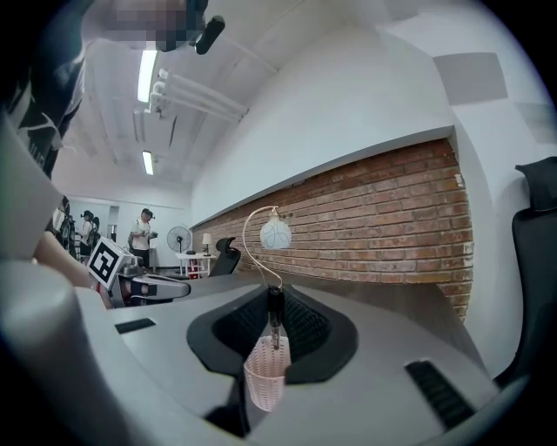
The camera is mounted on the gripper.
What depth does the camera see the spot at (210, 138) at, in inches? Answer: 95.8 in
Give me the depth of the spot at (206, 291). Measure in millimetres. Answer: 577 mm
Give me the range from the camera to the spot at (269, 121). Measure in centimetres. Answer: 114.6 cm
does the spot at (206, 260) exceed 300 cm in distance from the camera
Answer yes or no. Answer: no
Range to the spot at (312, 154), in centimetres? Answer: 75.9 cm
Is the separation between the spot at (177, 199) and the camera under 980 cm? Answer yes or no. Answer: yes
